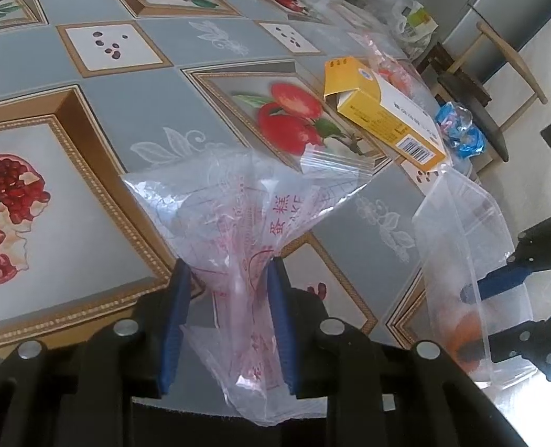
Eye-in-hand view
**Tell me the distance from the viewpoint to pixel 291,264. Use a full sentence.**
From the look of it, pixel 291,264 is 16.0 centimetres from the camera.

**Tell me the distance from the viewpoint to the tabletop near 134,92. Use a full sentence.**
From the look of it, the tabletop near 134,92 is 16.3 centimetres from the camera.

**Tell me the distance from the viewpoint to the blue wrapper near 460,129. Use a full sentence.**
From the look of it, the blue wrapper near 460,129 is 35.1 centimetres from the camera.

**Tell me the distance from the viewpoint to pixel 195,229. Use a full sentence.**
From the look of it, pixel 195,229 is 12.5 centimetres from the camera.

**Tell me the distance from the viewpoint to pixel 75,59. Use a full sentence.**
From the look of it, pixel 75,59 is 15.0 centimetres from the camera.

